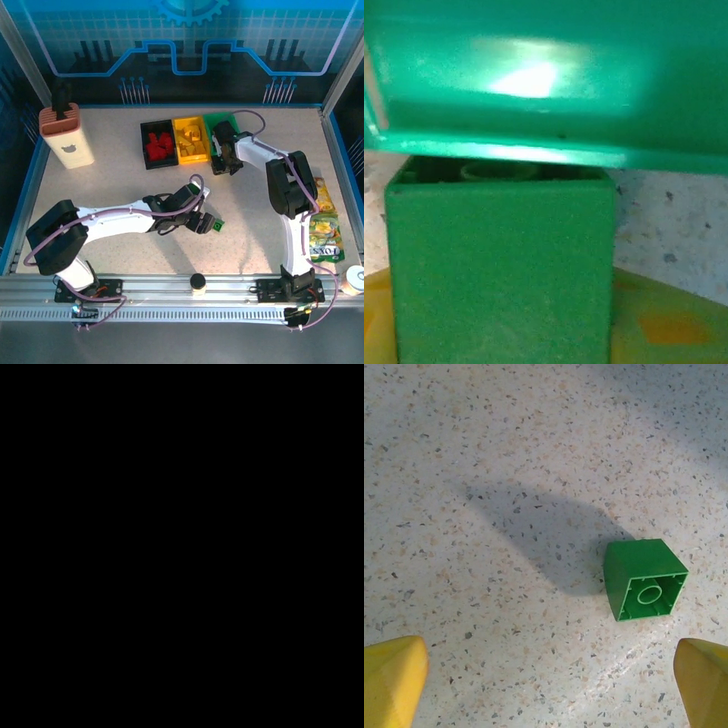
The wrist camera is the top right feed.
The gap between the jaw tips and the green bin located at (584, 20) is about 3 in.
